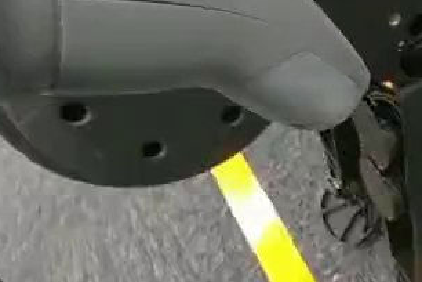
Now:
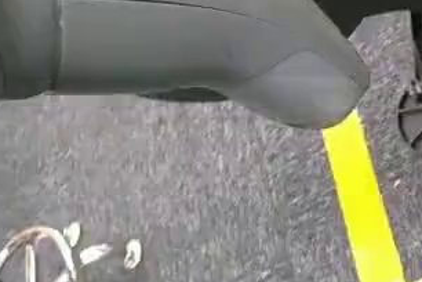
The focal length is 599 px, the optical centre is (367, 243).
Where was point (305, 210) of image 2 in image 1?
out of view
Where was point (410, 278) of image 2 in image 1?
out of view
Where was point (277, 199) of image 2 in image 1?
out of view
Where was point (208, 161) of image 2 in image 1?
out of view
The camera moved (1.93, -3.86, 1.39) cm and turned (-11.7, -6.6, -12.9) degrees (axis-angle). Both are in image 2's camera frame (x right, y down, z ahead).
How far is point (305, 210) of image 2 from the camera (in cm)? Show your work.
In image 1: out of view, so can't triangulate
Estimated depth ≈ 84.4 cm
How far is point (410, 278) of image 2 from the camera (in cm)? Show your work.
In image 1: out of view, so can't triangulate
Estimated depth ≈ 73.0 cm
